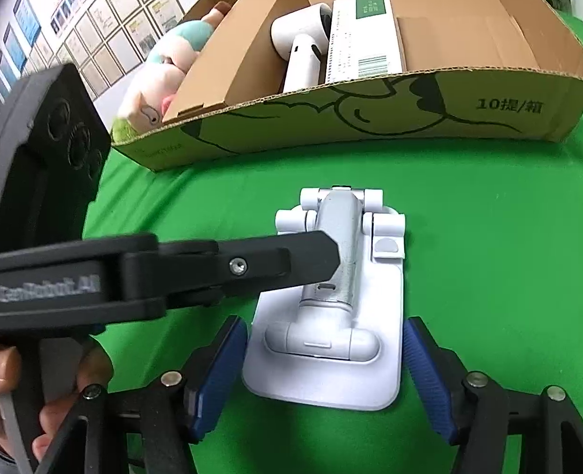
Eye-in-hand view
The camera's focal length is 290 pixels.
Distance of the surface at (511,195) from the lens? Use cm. 13.7 centimetres
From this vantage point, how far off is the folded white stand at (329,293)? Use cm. 11.4 centimetres
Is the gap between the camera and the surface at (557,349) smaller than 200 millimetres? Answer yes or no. yes
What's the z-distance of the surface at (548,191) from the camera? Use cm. 12.6 centimetres
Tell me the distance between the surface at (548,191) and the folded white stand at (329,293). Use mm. 152 millimetres
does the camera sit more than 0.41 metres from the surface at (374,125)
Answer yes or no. no
